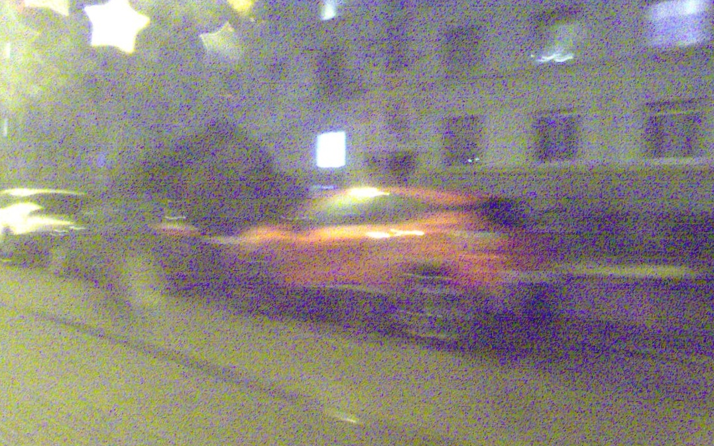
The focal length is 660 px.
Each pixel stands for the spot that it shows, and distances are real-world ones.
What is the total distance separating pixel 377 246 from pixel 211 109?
27753 mm

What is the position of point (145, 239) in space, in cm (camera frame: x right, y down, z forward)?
(-303, 21, 996)

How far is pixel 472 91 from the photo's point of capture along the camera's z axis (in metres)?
21.6

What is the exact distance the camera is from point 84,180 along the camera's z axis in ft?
142

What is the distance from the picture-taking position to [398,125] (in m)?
24.7

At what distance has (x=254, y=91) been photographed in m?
30.5

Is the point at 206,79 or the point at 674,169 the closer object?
the point at 674,169

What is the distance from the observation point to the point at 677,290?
9.34 metres

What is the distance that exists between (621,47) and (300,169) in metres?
14.5

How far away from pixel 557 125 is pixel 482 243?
1455 centimetres

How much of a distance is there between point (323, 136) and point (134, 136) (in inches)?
621

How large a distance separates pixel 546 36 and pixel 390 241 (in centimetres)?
1575

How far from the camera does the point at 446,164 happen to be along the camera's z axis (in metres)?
22.7

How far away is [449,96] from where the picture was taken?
22335 millimetres

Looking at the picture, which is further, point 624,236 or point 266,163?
point 266,163

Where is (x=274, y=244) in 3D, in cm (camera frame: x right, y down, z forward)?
(-97, 23, 810)

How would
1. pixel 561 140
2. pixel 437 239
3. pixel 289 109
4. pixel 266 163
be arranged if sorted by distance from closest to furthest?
pixel 437 239 → pixel 561 140 → pixel 266 163 → pixel 289 109

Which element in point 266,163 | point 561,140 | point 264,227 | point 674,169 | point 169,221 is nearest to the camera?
point 264,227

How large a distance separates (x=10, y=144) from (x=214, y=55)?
1109 inches

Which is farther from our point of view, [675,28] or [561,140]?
[561,140]

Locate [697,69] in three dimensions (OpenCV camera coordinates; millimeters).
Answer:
(8916, -3884, 16363)

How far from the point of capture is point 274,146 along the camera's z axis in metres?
30.0

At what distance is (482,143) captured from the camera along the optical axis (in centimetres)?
2136
